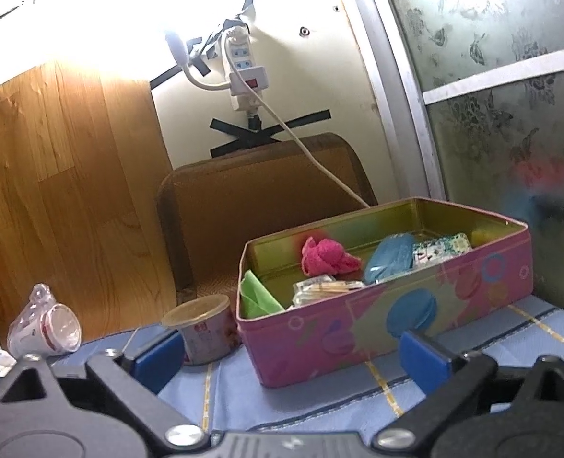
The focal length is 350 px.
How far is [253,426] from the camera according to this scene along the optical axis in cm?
24.3

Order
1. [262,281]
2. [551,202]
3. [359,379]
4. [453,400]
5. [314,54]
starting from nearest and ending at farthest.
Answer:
[453,400] → [359,379] → [551,202] → [262,281] → [314,54]

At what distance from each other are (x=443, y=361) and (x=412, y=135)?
613 mm

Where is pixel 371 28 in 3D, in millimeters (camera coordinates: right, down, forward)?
(167, -385, 589)

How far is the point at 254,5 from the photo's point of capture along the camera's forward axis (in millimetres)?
592

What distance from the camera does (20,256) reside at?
56.2 centimetres

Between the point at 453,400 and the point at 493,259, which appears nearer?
the point at 453,400

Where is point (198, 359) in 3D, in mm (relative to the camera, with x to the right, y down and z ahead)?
(-91, 140, 360)

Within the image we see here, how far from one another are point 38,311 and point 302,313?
52.0 centimetres

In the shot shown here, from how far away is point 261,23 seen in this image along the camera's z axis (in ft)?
1.96

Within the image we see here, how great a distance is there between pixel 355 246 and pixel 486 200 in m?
0.23

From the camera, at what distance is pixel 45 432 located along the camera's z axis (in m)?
0.05

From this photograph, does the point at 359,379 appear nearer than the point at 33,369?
No

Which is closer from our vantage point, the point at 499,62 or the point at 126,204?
the point at 499,62

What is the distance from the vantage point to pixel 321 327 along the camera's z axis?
0.28 metres

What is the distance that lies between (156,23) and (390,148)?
511 millimetres

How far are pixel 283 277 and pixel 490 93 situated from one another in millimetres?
418

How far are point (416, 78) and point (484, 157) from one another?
201 millimetres

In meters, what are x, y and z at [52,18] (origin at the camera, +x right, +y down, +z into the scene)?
(-0.463, -0.433, 0.516)

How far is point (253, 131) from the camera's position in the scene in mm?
614

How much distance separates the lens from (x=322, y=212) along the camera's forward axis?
59.6 centimetres

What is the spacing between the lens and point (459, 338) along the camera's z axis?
0.27m

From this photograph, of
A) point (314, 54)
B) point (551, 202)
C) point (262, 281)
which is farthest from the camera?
point (314, 54)
